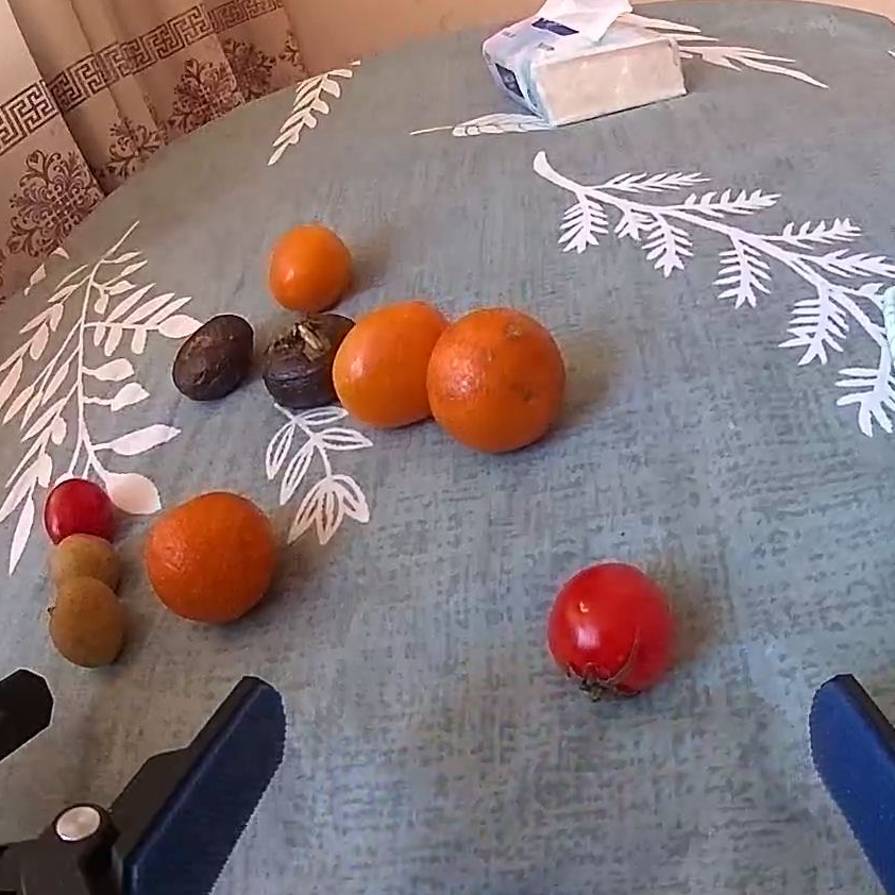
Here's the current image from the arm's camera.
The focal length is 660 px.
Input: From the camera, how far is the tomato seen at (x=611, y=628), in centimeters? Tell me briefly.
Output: From the viewpoint of this photo, the tomato seen at (x=611, y=628) is 12.5 cm away.
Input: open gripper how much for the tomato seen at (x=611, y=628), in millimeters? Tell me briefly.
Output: Width-wise, the tomato seen at (x=611, y=628) comes in at 26 mm.
